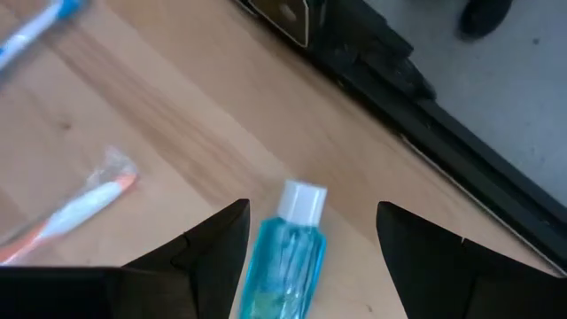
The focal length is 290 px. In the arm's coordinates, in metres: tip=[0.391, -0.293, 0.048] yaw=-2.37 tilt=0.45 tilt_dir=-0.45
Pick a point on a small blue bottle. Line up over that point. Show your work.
Small blue bottle: pixel (285, 252)
Going straight down, the gripper lands at: (317, 206)
Offset right in the picture ≈ -0.016 m
Offset up in the picture ≈ -0.022 m
Picture right, in the arm's axes = (cos(yaw), sin(yaw)) = (cos(-2.37), sin(-2.37)) = (-0.717, -0.697)
Picture up, in the arm's axes = (-sin(yaw), cos(yaw)) = (0.697, -0.717)
Move = offset right × picture right + offset up × picture up = -0.016 × (-0.717, -0.697) + (-0.022) × (0.697, -0.717) = (-0.004, 0.027) m
New position = tip + move = (0.391, -0.293) + (-0.004, 0.027) = (0.387, -0.266) m
Distance to move = √((-0.004)² + 0.027²) = 0.027 m
Lined up to begin with (within 0.02 m)? 0.027 ≥ 0.02, so no
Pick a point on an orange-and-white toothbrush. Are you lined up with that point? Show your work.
Orange-and-white toothbrush: pixel (72, 213)
Going straight down, the gripper lands at: (317, 206)
Offset right in the picture ≈ -0.148 m
Offset up in the picture ≈ -0.006 m
Picture right, in the arm's axes = (cos(yaw), sin(yaw)) = (cos(-2.37), sin(-2.37)) = (-0.717, -0.697)
Picture up, in the arm's axes = (-sin(yaw), cos(yaw)) = (0.697, -0.717)
Move = offset right × picture right + offset up × picture up = -0.148 × (-0.717, -0.697) + (-0.006) × (0.697, -0.717) = (0.102, 0.107) m
New position = tip + move = (0.391, -0.293) + (0.102, 0.107) = (0.493, -0.186) m
Distance to move = √(0.102² + 0.107²) = 0.148 m
Lined up (within 0.02 m)? 0.148 ≥ 0.02, so no
